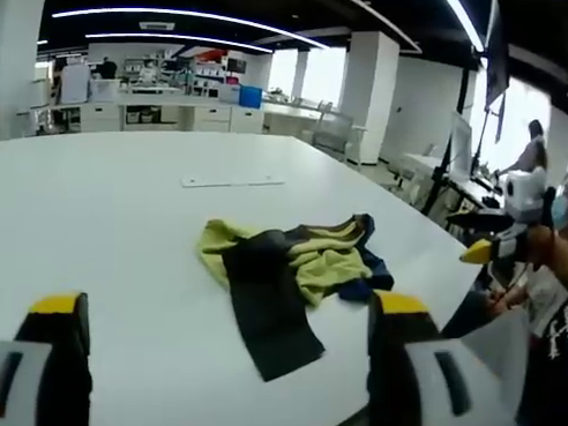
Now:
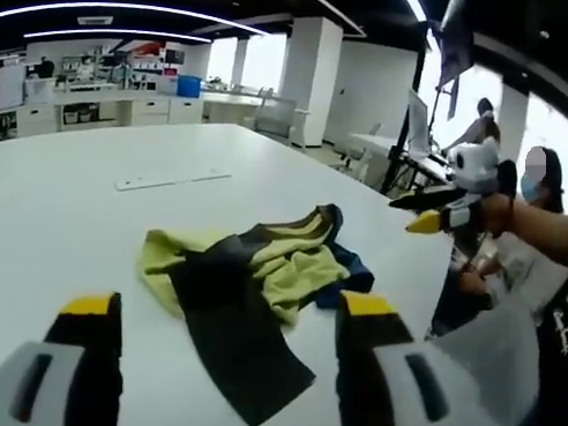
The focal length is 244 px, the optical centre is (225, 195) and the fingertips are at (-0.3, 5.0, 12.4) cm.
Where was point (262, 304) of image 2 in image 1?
[294, 286]
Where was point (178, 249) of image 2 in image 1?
[232, 236]
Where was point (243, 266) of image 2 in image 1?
[282, 254]
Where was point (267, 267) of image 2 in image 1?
[302, 258]
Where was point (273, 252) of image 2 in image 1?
[308, 246]
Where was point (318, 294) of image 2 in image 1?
[342, 286]
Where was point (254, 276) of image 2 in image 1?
[290, 264]
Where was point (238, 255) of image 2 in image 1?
[280, 246]
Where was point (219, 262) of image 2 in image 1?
[263, 250]
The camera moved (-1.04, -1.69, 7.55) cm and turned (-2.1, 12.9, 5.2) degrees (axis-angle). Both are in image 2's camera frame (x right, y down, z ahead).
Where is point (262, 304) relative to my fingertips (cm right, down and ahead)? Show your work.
Match in image 1: (294, 286)
Lens distortion: small
Corrected for the turn = (294, 286) rotated by (2.1, -12.9, -5.2) degrees = (244, 269)
Shift in y = 269 − 304 = -35 px
Pixels from centre = 269 − 195 = 74 px
Depth = (focal length × move down − pixels from centre × move ahead) / shift = (244 × (-1.69) − 74 × 7.55) / (-35) = (-412.36 − 558.7) / (-35) = -971.06 / (-35) = 27.7 cm
Right of the camera ≈ 4.5 cm
Down from the camera ≈ 13.4 cm
Offset = (right, down, depth) − fingertips = (4.5, 13.4, 27.7) − (-0.3, 5.0, 12.4) = (4.8, 8.4, 15.3) cm
Would the fingertips close on that exact spot? no
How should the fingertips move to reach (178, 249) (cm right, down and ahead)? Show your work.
Match in image 1: (232, 236)
Lens distortion: small
Corrected for the turn = (232, 236) rotated by (2.1, -12.9, -5.2) degrees = (180, 229)
Shift in y = 229 − 249 = -20 px
Pixels from centre = 229 − 195 = 34 px
Depth = (focal length × move down − pixels from centre × move ahead) / shift = (244 × (-1.69) − 34 × 7.55) / (-20) = (-412.36 − 256.7) / (-20) = -669.06 / (-20) = 33.5 cm
Right of the camera ≈ -6.7 cm
Down from the camera ≈ 7.8 cm
Offset = (right, down, depth) − fingertips = (-6.7, 7.8, 33.5) − (-0.3, 5.0, 12.4) = (-6.4, 2.8, 21.1) cm
Would the fingertips close on that exact spot? no
